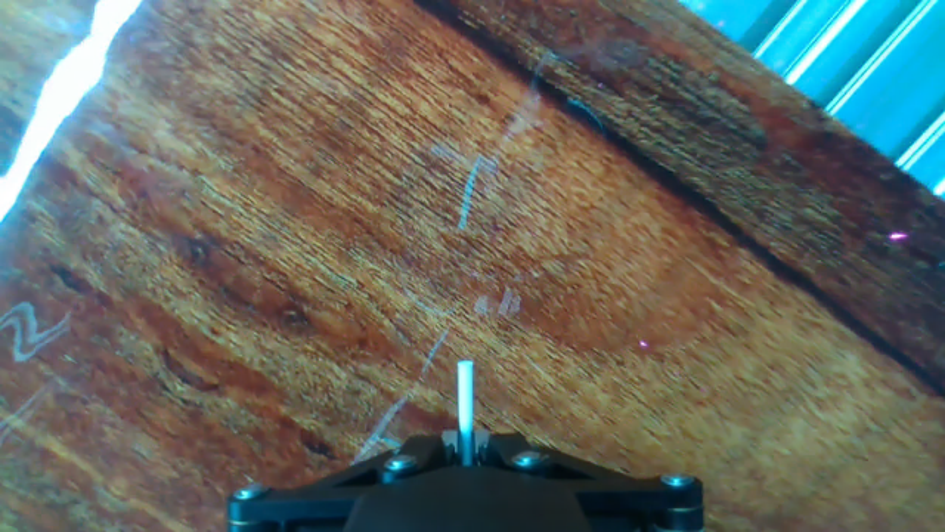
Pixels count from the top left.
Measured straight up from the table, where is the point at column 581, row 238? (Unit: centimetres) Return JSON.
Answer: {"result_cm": 0.0}
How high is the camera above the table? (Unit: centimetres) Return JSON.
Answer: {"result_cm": 30.2}
